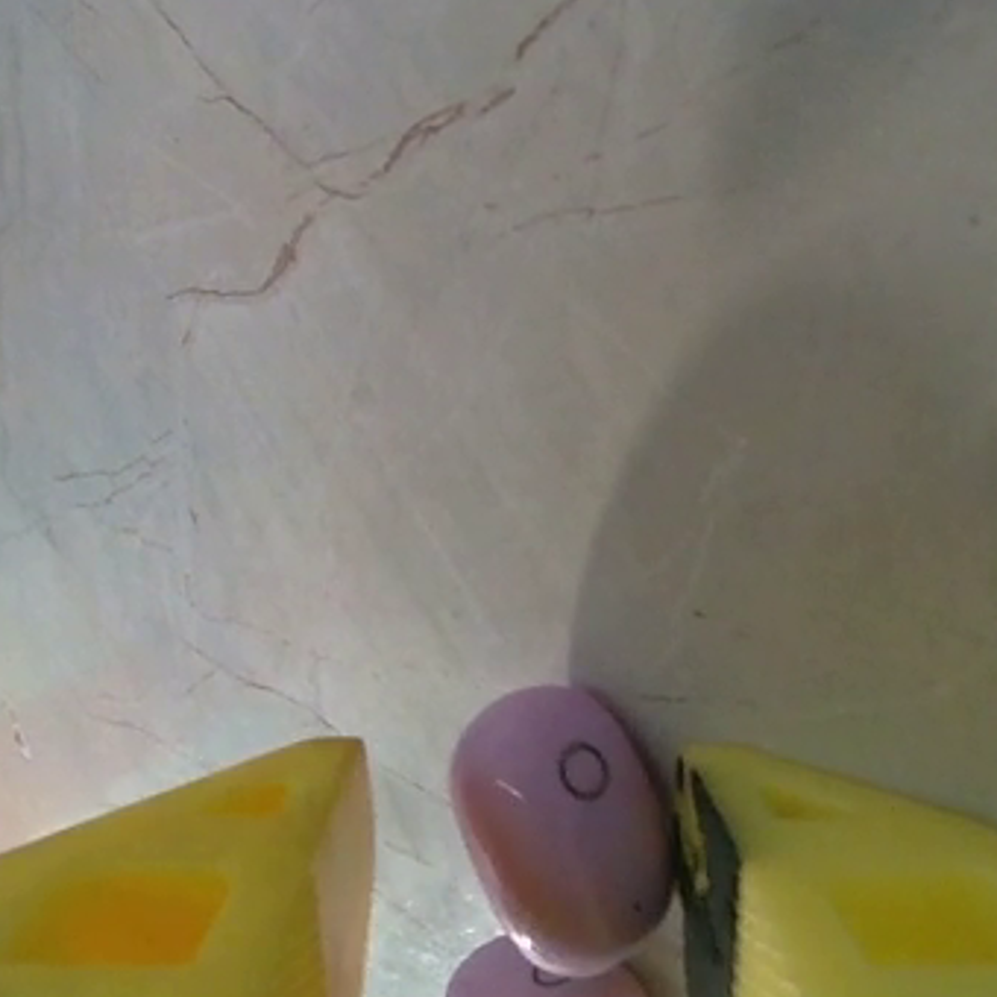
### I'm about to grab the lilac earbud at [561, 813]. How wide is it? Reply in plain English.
1.5 cm, roughly.

